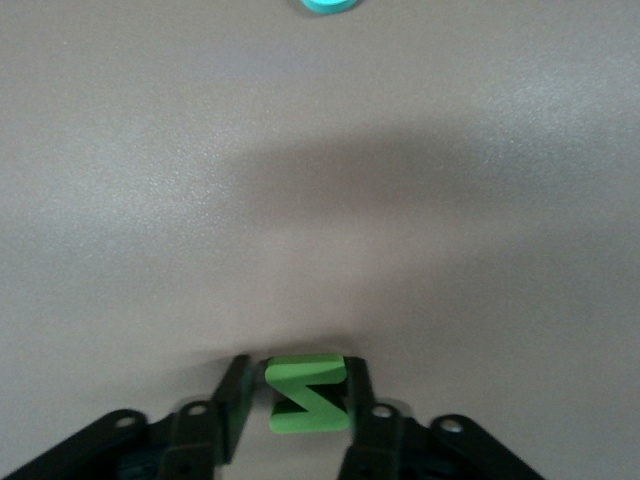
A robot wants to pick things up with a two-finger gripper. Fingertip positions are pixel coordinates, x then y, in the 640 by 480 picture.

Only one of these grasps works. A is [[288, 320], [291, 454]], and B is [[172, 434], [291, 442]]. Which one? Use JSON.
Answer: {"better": "A", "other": "misses"}

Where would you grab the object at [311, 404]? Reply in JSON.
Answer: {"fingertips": [[302, 456], [308, 316]]}

